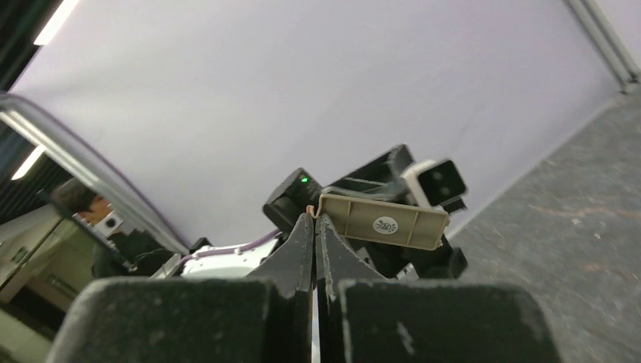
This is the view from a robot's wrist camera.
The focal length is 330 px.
(1) Which one is less deep in the scene, the thin beige battery cover at (382, 221) or pixel (219, 75)?
Solution: the thin beige battery cover at (382, 221)
(2) Which one is less deep in the scene, pixel (285, 278) or pixel (236, 62)?
Solution: pixel (285, 278)
(3) Which one is less deep in the scene, pixel (260, 46) or pixel (127, 246)?
Solution: pixel (260, 46)
(4) What's the depth to pixel (550, 113)?
Solution: 745 mm
(5) does pixel (399, 92) sit further than 300 mm away from the lens
(Y/N)
Solution: Y
